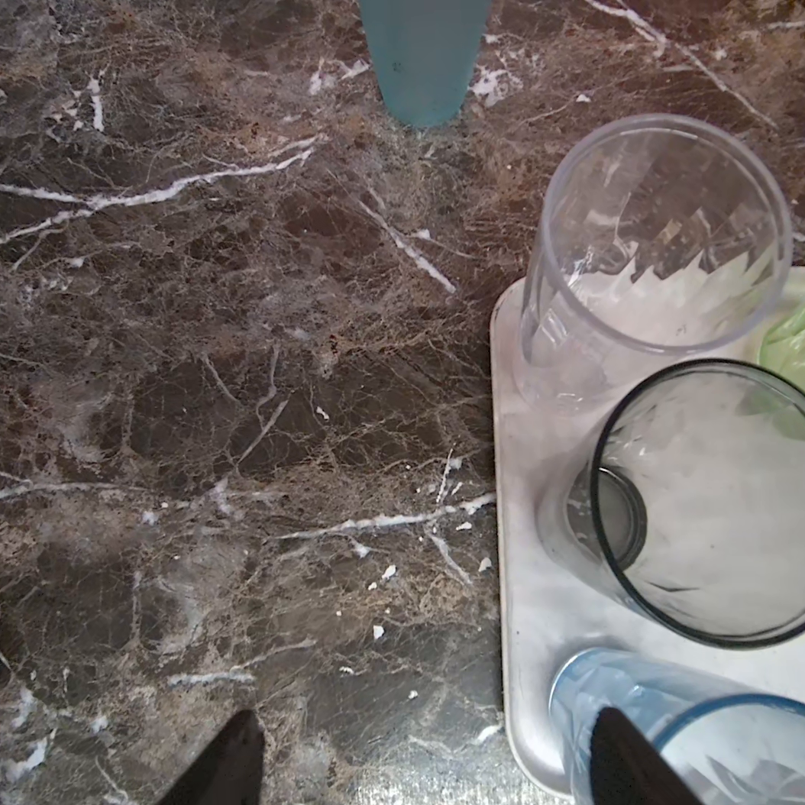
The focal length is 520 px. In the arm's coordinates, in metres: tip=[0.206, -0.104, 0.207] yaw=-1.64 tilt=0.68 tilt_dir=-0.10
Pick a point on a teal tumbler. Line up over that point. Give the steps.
Teal tumbler: at (423, 36)
Going straight down, the gripper lands at: (414, 621)
Offset right in the image ≈ 0.005 m
Offset up in the image ≈ 0.290 m
Image right, in the arm's axes = (cos(yaw), sin(yaw)) = (cos(-1.64), sin(-1.64)) = (-0.069, -0.998)
Image up, in the arm's axes = (-sin(yaw), cos(yaw)) = (0.998, -0.069)
Move = offset right × image right + offset up × image up = 0.005 × (-0.069, -0.998) + 0.290 × (0.998, -0.069) = (0.289, -0.025) m
Target = tip + move = (0.206, -0.104) + (0.289, -0.025) = (0.495, -0.129) m
Distance to move = √(0.289² + (-0.025)²) = 0.290 m
Lined up before moving (within 0.02 m)? 0.290 ≥ 0.02, so no
